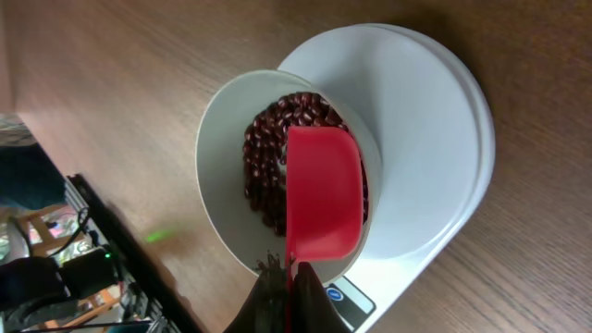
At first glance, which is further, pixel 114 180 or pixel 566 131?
pixel 114 180

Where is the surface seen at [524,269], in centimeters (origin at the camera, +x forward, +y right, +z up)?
(17.3, 13.4, -6.0)

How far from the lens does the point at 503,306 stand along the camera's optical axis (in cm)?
18.3

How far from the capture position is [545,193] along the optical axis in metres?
0.160

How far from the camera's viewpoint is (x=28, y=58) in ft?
1.977

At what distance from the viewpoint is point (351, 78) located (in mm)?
170

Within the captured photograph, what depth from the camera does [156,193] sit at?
40.6 cm

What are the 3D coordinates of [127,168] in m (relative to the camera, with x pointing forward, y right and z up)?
(0.443, -0.247, -0.004)

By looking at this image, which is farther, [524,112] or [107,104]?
[107,104]

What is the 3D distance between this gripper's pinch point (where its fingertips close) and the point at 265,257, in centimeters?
8.6

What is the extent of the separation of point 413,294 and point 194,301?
30.8 cm

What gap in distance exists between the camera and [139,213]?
452mm

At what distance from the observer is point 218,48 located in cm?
28.1

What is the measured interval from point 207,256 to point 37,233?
220.7 cm

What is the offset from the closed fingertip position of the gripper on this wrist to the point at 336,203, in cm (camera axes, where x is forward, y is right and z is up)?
(1.4, 1.6, 2.1)

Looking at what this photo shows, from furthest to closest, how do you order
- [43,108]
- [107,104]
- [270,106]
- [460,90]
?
1. [43,108]
2. [107,104]
3. [270,106]
4. [460,90]

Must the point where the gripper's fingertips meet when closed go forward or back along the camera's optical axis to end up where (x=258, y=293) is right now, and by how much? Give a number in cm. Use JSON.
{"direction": "back", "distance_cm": 2.5}

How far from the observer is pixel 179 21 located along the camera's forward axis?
305mm

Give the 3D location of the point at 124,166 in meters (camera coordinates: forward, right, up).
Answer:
(0.448, -0.254, -0.001)

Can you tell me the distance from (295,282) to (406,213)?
10.7 centimetres

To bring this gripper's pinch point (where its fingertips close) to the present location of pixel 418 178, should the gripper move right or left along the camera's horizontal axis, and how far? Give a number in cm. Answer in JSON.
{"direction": "right", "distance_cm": 6.6}

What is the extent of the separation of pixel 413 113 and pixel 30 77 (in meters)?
0.782

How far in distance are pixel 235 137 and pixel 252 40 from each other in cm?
11.4

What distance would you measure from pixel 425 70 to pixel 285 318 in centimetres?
13.1

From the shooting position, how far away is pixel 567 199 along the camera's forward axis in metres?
0.155

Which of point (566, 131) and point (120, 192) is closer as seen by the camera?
point (566, 131)

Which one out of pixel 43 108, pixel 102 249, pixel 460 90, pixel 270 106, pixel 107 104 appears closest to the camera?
pixel 460 90
